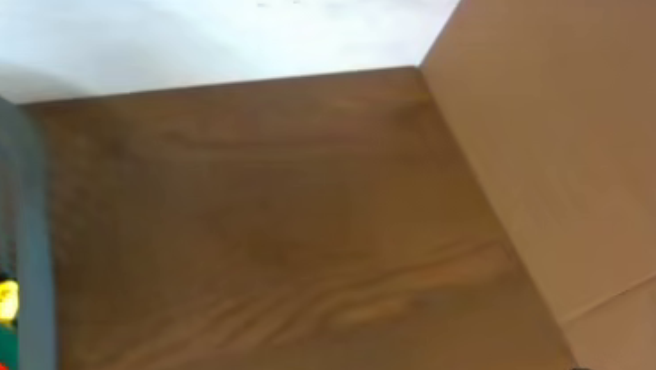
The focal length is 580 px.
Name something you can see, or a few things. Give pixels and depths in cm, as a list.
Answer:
- tan board-like wall (653, 105): 57.9 cm

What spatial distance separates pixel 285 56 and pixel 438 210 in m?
0.28

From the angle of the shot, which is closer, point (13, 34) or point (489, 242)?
point (13, 34)

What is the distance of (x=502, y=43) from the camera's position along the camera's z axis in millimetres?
733

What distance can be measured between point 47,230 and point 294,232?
0.39m

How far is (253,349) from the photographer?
1.933ft

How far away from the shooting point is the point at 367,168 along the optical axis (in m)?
0.76

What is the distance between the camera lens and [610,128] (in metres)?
0.62

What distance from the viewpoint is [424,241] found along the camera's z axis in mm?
727

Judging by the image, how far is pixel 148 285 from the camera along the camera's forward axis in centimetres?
59.1

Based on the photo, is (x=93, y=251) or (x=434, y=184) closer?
(x=93, y=251)

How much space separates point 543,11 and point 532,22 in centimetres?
1.7

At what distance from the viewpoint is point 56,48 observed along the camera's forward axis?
0.61 metres

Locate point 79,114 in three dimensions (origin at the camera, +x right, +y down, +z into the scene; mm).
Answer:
(-307, -87, 677)

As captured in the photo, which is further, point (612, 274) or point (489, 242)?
point (489, 242)

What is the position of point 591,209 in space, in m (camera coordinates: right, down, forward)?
(0.273, 0.027, 0.655)

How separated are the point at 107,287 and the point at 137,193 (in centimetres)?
12.0

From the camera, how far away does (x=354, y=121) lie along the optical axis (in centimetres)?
80.0
